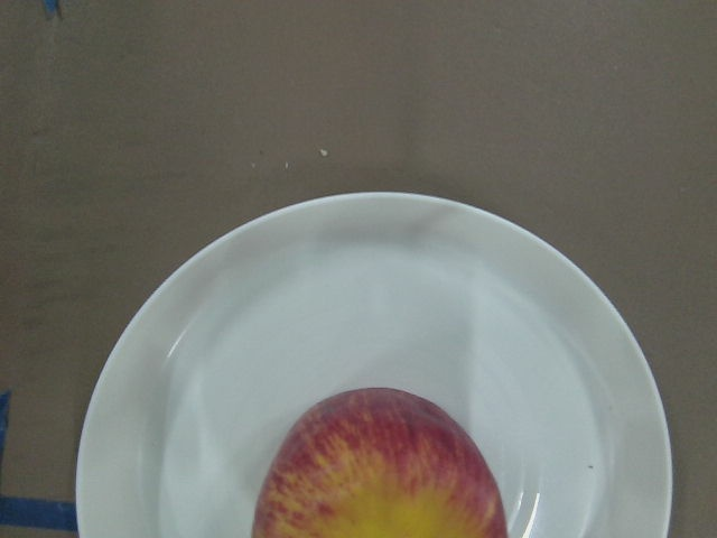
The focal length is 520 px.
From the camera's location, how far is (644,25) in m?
0.183

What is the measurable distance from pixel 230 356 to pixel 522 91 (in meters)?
0.136

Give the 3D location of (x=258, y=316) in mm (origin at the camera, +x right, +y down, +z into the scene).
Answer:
(-33, 15, 173)

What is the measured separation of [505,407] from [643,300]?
0.063 meters

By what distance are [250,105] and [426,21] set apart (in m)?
0.067

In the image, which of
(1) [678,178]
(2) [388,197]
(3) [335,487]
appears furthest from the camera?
(1) [678,178]

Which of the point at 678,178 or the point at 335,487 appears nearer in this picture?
the point at 335,487

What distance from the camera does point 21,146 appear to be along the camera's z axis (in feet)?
0.574

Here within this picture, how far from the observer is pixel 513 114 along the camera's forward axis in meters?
0.182

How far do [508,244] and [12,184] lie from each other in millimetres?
167

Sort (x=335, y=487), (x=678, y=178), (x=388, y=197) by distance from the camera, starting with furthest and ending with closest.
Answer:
(x=678, y=178) → (x=388, y=197) → (x=335, y=487)

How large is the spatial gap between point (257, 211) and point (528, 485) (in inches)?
5.20

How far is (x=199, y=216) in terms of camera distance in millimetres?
178

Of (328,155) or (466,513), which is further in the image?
(328,155)

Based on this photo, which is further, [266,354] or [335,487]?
[266,354]

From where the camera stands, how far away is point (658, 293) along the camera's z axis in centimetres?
18.4

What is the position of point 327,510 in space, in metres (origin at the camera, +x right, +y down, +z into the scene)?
(-0.007, 0.056, 0.121)

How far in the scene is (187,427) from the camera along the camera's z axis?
173 millimetres

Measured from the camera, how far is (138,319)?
6.19 inches

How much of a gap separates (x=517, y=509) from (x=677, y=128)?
14.5 centimetres

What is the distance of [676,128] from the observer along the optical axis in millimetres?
184

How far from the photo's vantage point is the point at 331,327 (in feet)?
0.575

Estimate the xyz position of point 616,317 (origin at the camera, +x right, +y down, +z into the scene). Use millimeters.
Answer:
(82, 15, 165)
